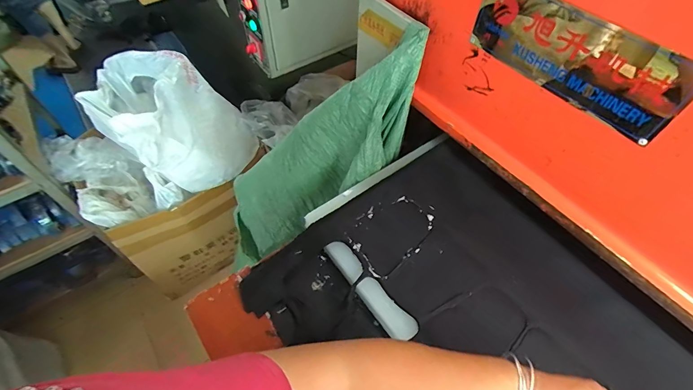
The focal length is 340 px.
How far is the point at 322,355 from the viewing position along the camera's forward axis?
12.05 inches

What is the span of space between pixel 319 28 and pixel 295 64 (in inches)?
5.38

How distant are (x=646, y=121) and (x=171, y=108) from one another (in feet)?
3.29

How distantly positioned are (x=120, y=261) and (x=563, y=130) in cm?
154.9

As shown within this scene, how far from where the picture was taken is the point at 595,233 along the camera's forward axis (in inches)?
19.90

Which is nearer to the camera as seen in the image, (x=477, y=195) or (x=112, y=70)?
(x=477, y=195)

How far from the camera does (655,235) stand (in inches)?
17.69

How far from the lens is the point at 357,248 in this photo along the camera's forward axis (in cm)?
55.3

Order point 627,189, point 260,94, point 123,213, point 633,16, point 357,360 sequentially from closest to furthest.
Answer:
point 357,360, point 633,16, point 627,189, point 123,213, point 260,94

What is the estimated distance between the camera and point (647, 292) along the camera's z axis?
0.47m

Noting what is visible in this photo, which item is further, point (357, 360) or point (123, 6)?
point (123, 6)

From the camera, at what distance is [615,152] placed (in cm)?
44.6

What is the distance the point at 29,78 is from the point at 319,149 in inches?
76.50

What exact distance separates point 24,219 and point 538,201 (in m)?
1.42

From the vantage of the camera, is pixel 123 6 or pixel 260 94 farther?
pixel 260 94

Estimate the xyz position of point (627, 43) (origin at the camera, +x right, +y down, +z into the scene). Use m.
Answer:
(0.309, -0.167, 0.379)

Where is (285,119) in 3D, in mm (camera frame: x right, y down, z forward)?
(-231, -283, 1296)

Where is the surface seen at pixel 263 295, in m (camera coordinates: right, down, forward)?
(-0.124, 0.150, 0.515)

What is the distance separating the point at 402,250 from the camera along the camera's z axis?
1.815 ft

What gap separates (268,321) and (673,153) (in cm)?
55.9

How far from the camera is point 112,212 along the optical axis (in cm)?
103.4

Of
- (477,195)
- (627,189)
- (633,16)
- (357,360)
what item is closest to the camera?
(357,360)

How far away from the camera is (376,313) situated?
1.638ft
